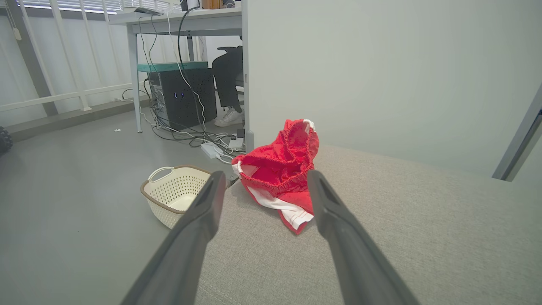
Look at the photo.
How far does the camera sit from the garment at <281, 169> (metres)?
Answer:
Around 0.347 meters.
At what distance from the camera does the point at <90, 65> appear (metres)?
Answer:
Maybe 2.022 meters.
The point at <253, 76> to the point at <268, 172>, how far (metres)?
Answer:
The distance is about 0.693 meters.
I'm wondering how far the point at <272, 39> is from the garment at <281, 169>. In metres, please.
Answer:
Roughly 0.689 meters.
